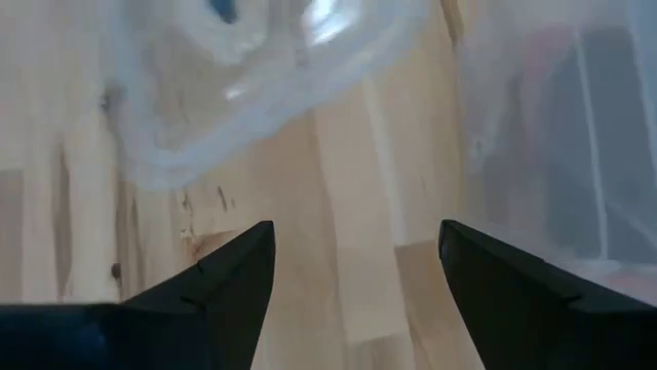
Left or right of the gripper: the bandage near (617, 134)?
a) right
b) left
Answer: a)
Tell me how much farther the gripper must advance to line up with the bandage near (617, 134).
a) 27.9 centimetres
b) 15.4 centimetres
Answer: b)
